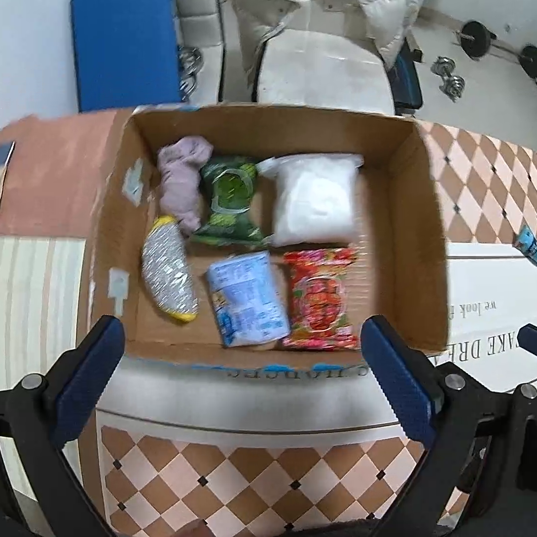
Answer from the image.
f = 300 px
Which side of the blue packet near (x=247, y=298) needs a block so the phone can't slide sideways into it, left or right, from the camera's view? Left.
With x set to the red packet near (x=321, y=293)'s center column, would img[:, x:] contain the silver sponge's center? No.
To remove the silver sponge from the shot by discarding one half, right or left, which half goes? Left.
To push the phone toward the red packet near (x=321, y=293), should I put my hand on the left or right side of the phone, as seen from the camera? Left.
